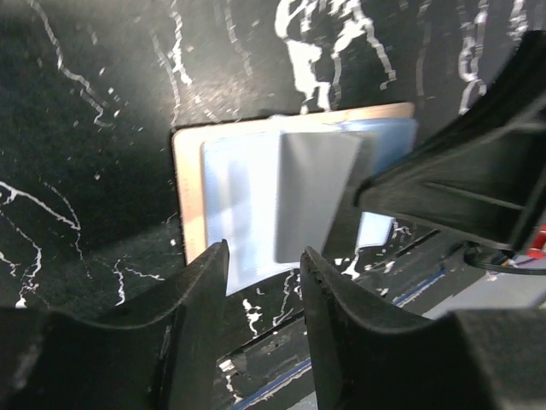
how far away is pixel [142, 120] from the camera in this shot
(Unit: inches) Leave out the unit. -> 5.7
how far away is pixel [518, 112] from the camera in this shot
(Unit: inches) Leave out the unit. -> 5.8
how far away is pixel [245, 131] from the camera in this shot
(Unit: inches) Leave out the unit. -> 6.7
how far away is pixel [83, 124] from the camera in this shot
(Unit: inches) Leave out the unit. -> 5.3
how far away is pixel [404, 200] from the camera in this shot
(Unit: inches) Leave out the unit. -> 7.4
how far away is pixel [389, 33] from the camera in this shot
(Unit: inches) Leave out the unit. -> 7.4
